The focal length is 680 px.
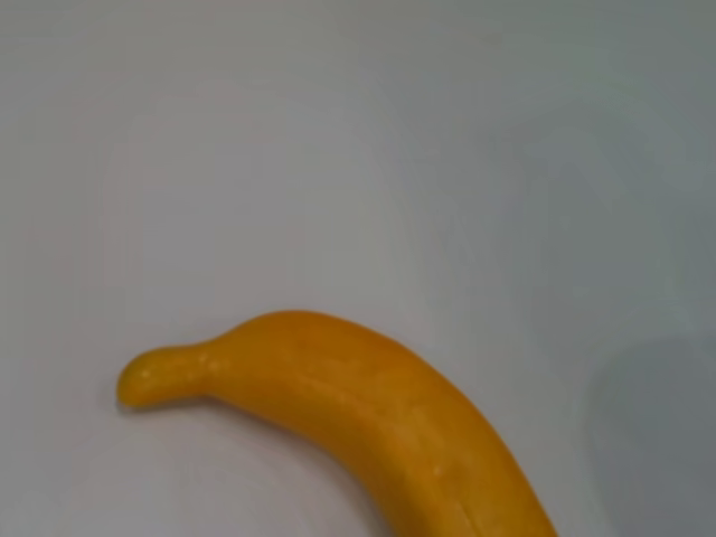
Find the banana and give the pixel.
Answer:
(369, 425)

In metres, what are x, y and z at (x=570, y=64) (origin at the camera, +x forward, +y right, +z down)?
(0.353, 0.112, -0.106)

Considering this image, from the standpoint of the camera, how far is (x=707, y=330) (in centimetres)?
26.6

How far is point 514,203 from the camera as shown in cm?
28.4

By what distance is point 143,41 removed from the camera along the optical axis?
0.971ft

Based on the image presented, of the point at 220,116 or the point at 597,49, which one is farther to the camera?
the point at 597,49

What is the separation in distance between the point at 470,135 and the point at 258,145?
0.095 metres

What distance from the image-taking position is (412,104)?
30.7 cm

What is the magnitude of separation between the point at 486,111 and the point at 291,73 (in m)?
0.090

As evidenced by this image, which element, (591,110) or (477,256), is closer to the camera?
(477,256)

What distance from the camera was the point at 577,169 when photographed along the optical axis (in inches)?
12.06

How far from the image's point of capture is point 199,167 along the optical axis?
0.858 feet

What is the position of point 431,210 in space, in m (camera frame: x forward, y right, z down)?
(0.272, 0.032, -0.024)

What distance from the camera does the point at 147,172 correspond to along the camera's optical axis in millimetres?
256

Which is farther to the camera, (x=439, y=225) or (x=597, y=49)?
(x=597, y=49)

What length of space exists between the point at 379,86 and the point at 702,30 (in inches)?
8.71

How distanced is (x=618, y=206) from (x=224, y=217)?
16.9 centimetres

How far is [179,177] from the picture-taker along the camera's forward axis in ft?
0.843
